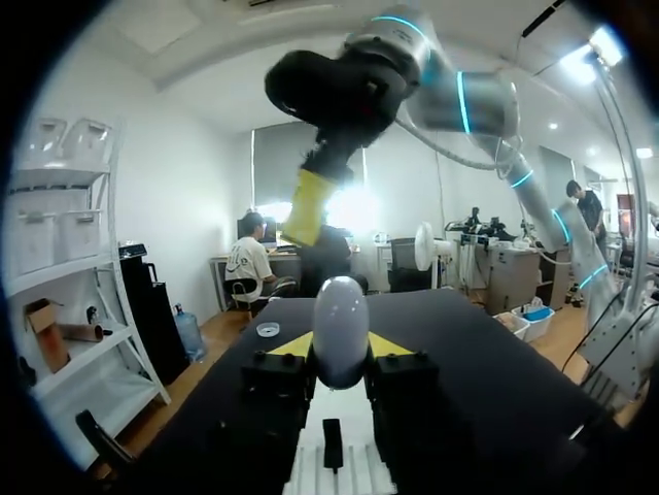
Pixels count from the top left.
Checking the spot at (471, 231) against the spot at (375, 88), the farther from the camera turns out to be the spot at (471, 231).
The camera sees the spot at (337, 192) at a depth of 0.4 ft.
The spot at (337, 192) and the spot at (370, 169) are 9.2 ft apart.
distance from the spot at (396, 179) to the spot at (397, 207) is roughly 1.2 ft
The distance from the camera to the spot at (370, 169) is 8.9 ft.
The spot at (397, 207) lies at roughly 9.1 ft from the camera.
